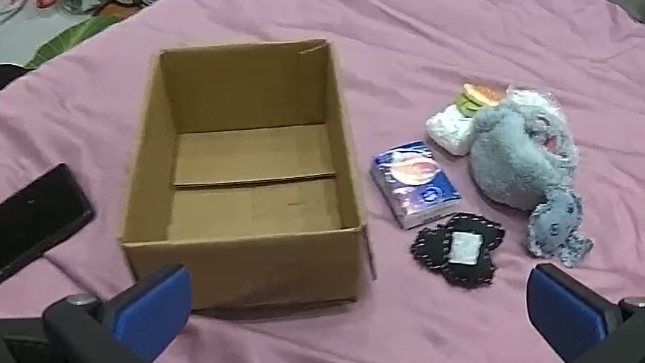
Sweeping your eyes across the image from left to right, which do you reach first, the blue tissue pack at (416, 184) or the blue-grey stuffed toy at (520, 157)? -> the blue tissue pack
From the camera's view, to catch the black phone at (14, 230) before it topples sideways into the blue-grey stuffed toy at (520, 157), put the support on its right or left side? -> right
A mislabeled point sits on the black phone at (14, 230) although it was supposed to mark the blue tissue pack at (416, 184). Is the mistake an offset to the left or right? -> left
